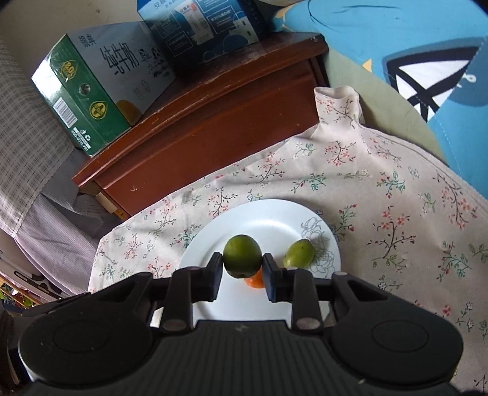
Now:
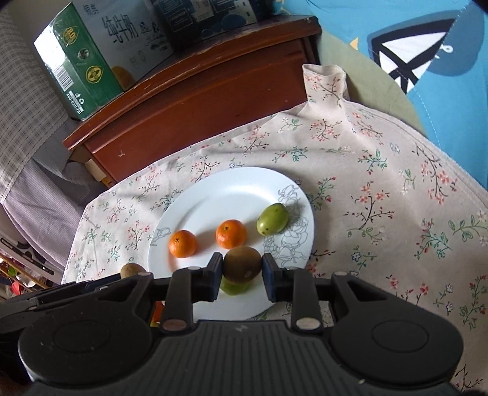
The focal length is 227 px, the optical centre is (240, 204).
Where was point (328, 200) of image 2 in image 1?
[350, 230]
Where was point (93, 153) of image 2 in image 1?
[104, 189]
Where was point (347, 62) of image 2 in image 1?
[359, 83]
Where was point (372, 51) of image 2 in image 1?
[388, 75]
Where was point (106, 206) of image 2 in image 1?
[122, 241]
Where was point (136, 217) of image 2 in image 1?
[155, 253]
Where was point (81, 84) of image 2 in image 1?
[86, 120]
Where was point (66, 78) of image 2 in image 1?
[69, 115]
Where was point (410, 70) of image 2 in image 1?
[430, 97]
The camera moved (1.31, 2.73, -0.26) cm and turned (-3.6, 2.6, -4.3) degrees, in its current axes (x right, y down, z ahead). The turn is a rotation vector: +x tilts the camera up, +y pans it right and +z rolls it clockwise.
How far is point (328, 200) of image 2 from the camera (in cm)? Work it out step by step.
In image 1: (350, 230)
Lens distortion: too large to triangulate
Depth by eye ≈ 24.2 cm
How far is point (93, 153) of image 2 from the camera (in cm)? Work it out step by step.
In image 1: (104, 189)
Lens distortion: too large to triangulate
Depth by eye ≈ 37.4 cm
